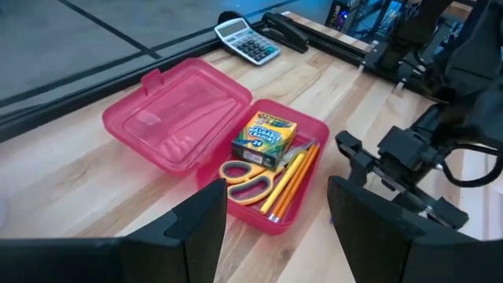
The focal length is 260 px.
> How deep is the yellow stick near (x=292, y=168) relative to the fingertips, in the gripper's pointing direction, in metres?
0.253
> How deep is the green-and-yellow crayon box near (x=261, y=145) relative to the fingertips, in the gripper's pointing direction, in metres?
0.259
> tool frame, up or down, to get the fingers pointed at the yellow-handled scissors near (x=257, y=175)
down
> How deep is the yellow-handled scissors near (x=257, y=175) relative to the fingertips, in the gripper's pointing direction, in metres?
0.240
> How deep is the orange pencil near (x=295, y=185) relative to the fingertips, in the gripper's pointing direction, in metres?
0.231
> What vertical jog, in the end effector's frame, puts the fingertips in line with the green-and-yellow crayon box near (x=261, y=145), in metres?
down: 0.075
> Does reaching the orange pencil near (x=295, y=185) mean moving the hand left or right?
right
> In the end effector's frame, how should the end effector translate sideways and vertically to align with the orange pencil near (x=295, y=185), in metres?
right: 0.050; down: 0.127
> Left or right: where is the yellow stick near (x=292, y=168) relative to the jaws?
right
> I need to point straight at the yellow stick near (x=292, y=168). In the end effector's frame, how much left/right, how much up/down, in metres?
right: 0.047; down: 0.111
